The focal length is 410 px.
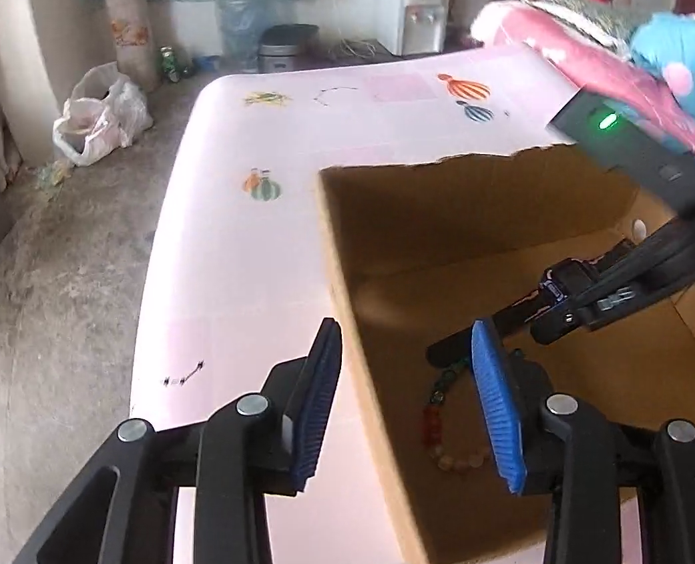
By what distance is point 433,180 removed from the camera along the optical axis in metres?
0.264

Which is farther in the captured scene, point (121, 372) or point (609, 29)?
point (121, 372)

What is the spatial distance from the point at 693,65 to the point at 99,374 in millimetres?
1283

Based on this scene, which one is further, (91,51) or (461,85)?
(91,51)

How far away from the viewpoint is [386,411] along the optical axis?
0.859 feet

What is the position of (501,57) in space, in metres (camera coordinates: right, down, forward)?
(0.252, -0.377, 0.582)

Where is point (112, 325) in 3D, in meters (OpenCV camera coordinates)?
(-0.564, 0.120, 0.865)

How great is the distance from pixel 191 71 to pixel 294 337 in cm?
184.4

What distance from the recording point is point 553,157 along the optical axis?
0.875ft

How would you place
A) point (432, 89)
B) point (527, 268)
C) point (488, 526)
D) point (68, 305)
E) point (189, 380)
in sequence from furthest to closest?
1. point (68, 305)
2. point (432, 89)
3. point (527, 268)
4. point (189, 380)
5. point (488, 526)

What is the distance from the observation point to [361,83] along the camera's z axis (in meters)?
0.560

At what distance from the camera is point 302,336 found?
30.1cm

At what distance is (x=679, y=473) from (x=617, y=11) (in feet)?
3.264

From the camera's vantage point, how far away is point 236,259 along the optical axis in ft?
1.139

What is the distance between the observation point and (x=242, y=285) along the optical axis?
1.086ft

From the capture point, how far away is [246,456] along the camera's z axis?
0.229 ft

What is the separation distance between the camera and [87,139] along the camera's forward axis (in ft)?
3.758

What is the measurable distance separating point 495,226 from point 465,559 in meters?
0.256

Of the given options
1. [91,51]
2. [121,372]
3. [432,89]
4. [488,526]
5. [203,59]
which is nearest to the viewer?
[488,526]

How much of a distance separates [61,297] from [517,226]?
1091mm

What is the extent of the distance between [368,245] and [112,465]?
0.834 feet

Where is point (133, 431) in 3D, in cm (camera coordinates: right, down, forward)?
(-4.5, 3.2, 7.2)
